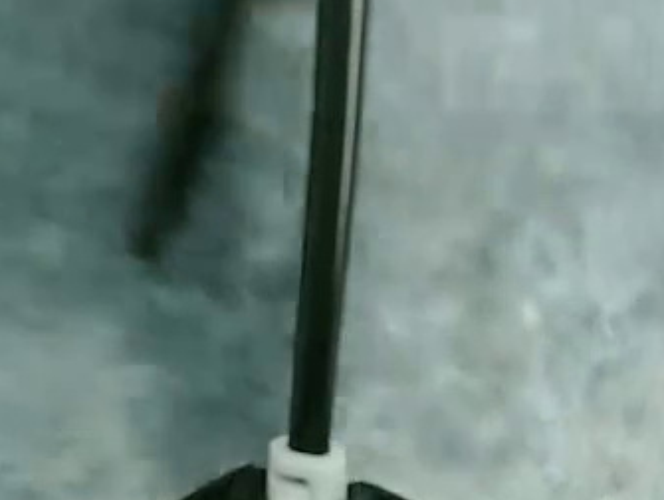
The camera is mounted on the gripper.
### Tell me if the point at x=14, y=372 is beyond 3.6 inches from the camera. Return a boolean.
true

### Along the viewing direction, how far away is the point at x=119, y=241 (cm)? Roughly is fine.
Roughly 13 centimetres from the viewpoint.

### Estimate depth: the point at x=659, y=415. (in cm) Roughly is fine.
About 14 centimetres.

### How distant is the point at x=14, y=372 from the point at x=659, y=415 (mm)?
Around 101 millimetres, point to point.

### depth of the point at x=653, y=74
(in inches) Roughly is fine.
The depth is 5 inches.

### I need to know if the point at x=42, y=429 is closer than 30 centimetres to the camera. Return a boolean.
true

